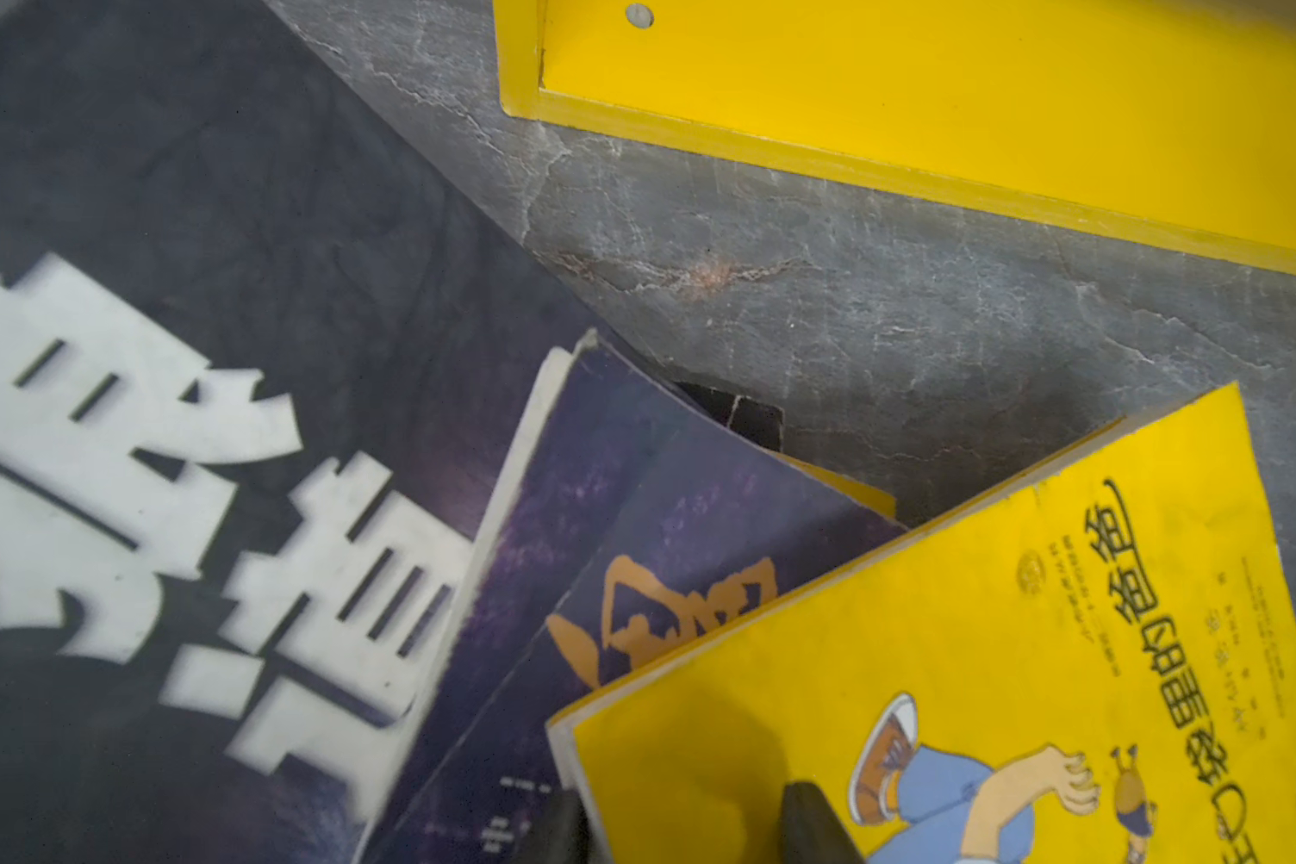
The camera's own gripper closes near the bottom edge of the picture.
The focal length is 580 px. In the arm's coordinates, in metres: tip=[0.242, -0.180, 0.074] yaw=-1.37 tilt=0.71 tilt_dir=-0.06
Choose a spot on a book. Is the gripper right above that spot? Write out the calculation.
Book: at (1041, 702)
Going straight down, the gripper lands at: (666, 825)
Offset right in the image ≈ 0.089 m
Offset up in the image ≈ 0.012 m
Image right, in the arm's axes = (cos(yaw), sin(yaw)) = (cos(-1.37), sin(-1.37)) = (0.199, -0.980)
Image up, in the arm's axes = (-sin(yaw), cos(yaw)) = (0.980, 0.199)
Move = offset right × image right + offset up × image up = 0.089 × (0.199, -0.980) + 0.012 × (0.980, 0.199) = (0.029, -0.085) m
Goal = tip + move = (0.242, -0.180) + (0.029, -0.085) = (0.271, -0.265) m
Length of the move = √(0.029² + (-0.085)²) = 0.090 m
Lined up (within 0.02 m)? 0.090 ≥ 0.02, so no
